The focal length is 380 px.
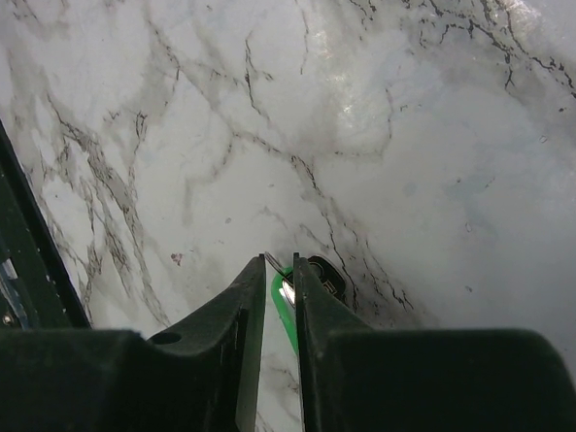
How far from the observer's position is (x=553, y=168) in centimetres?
10.7

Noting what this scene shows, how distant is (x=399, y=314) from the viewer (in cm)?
14.1

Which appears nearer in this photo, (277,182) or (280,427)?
(277,182)

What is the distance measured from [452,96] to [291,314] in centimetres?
10.4

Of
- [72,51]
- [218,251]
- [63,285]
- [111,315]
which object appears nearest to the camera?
[218,251]

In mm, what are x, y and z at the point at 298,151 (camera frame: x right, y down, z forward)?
(4, -25, 147)

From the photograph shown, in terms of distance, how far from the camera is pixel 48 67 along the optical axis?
0.712 feet

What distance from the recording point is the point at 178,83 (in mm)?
171

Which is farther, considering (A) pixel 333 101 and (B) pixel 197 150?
(B) pixel 197 150

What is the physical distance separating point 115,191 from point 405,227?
15.8 cm

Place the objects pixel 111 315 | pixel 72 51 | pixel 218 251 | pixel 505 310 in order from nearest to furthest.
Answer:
pixel 505 310 → pixel 218 251 → pixel 72 51 → pixel 111 315

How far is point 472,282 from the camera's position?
0.125m

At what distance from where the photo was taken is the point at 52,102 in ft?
0.730

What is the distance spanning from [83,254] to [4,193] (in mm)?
98

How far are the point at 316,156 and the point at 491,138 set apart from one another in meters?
0.059

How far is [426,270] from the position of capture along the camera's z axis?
13.2 centimetres

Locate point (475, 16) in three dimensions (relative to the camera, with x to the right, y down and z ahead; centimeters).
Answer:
(5.4, -5.8, 10.8)

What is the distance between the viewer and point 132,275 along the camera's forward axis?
22.0 cm

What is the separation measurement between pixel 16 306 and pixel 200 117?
25.3cm

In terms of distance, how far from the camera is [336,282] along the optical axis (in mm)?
151

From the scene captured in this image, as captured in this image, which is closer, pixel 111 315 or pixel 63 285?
pixel 111 315

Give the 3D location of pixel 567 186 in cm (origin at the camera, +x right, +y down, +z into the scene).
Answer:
(8.0, -0.8, 10.6)

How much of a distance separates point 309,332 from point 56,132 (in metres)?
0.218
